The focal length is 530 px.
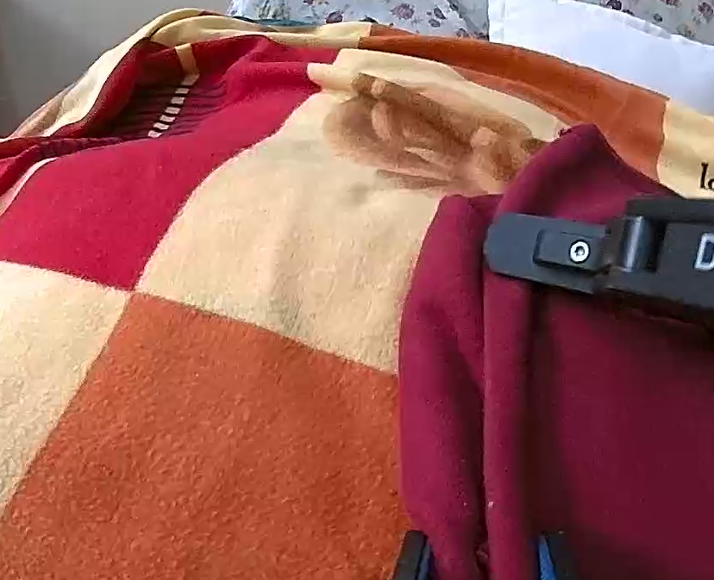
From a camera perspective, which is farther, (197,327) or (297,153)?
(297,153)

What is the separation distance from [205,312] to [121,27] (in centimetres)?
130.7

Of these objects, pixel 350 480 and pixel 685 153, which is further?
pixel 685 153

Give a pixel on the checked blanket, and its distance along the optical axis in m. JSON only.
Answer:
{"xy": [144, 432], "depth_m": 0.144}

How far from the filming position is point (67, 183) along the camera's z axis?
0.228m

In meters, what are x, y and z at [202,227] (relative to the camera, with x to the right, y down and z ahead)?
(-0.057, -0.024, 0.190)

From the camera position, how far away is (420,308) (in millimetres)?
146

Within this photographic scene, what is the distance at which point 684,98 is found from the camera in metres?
0.583

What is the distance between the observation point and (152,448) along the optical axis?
0.140 meters

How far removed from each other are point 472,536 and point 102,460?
10.6 centimetres

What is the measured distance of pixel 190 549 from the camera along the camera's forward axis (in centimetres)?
12.2

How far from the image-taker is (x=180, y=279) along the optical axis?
0.177 metres

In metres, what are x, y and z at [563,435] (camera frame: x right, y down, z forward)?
(0.050, 0.035, 0.117)

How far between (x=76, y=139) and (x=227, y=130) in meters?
0.142

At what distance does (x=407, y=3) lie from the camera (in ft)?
2.336

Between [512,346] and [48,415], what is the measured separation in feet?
0.463

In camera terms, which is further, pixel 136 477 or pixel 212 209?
pixel 212 209

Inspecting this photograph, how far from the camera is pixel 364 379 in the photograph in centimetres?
15.5
